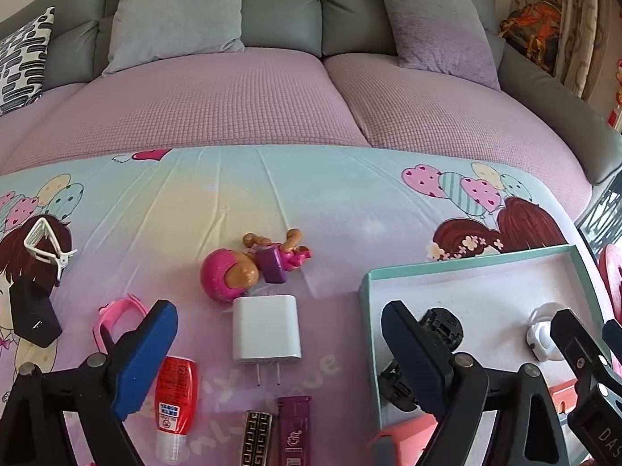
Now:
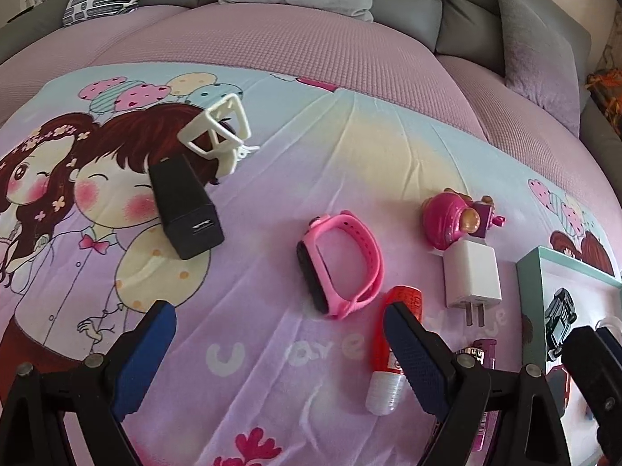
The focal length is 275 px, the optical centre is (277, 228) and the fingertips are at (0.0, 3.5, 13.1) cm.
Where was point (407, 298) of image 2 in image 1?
[172, 368]
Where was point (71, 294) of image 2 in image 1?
out of view
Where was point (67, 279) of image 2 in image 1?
out of view
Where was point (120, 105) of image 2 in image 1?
[8, 223]
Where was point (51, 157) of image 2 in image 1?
out of view
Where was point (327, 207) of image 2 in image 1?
[124, 290]
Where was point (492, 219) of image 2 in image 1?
[286, 260]
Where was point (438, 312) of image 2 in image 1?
[230, 372]
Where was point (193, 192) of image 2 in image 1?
[25, 305]
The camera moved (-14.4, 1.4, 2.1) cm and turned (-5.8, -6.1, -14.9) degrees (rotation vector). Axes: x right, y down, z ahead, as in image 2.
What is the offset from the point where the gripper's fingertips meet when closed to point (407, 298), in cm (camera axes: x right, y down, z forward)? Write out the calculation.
Same point in image 1: (172, 368)
Lens distortion: too large to triangulate
Depth ~ 14.3 cm
Right of the camera ~ 7.5 cm
Down from the camera ~ 4.0 cm
From the fingertips = (right, down, depth) - fingertips = (7.5, 4.0, 14.3) - (0.0, 3.5, 13.1) = (7.5, 0.5, 1.2) cm
Between the fingers? no
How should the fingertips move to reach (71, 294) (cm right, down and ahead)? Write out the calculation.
Same point in image 1: out of view, so can't triangulate
Depth ~ 14.0 cm
Right of the camera ~ -13.7 cm
Down from the camera ~ 4.3 cm
From the fingertips = (right, down, depth) - fingertips = (-13.7, 4.3, 14.0) - (0.0, 3.5, 13.1) = (-13.7, 0.8, 0.9) cm
Between the fingers? no
